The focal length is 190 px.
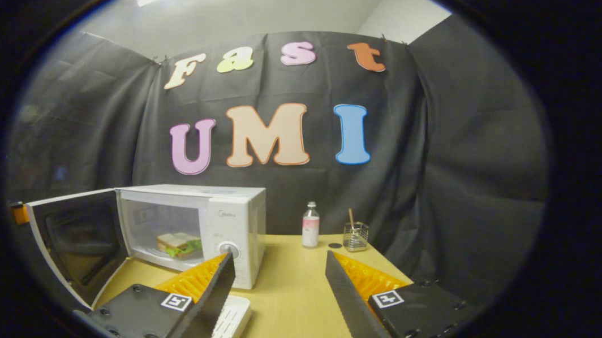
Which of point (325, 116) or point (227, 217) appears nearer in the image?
point (227, 217)

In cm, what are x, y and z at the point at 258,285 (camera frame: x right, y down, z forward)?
(-9.3, 31.8, 34.4)

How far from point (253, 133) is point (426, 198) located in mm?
902

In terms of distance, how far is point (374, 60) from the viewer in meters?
0.805

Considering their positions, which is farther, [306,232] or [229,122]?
[229,122]

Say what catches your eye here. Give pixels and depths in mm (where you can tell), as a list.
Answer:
- sandwich (179, 244)
- white microwave (235, 215): 310 mm
- bottle (310, 224): 614 mm
- wire cup (355, 236)
- empty white tray (232, 322)

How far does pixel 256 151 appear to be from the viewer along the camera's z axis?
0.759 meters

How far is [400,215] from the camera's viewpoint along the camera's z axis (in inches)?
30.93

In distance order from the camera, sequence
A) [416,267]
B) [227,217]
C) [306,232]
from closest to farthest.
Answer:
[227,217] < [306,232] < [416,267]

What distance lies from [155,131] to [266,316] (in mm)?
1107

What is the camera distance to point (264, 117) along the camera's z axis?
0.771m

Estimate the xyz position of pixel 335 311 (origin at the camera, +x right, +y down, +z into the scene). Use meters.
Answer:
(0.082, 0.317, 0.251)

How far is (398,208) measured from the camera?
780 millimetres

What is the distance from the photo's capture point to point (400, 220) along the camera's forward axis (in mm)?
786

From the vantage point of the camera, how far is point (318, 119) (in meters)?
0.774

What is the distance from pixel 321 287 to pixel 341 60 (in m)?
1.095

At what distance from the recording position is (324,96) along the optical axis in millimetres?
782

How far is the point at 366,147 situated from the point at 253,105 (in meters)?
0.555
